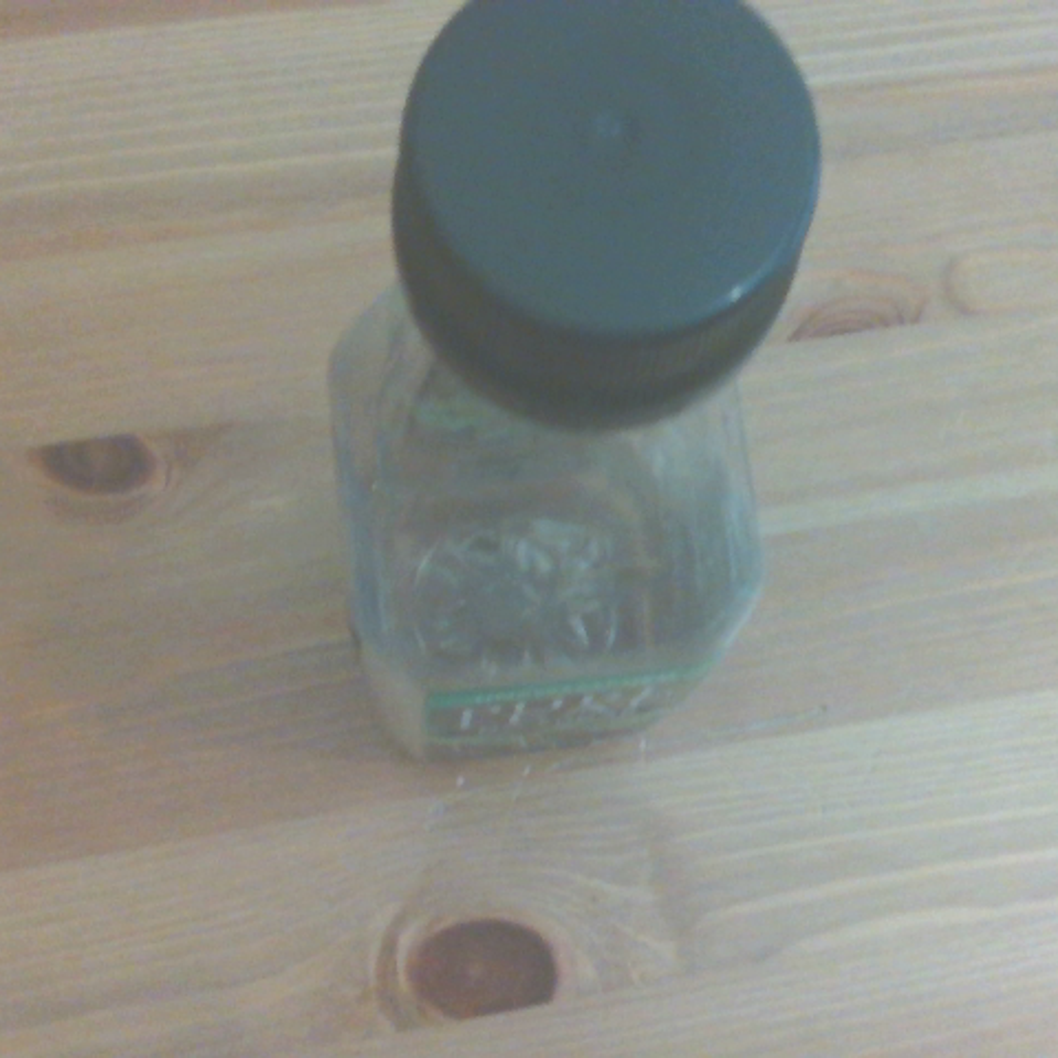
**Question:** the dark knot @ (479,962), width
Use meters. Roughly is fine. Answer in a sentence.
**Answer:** The dark knot @ (479,962) is roughly 0.02 meters across.

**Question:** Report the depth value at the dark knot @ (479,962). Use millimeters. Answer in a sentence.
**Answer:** The z-distance from the camera to the dark knot @ (479,962) is 276 millimeters.

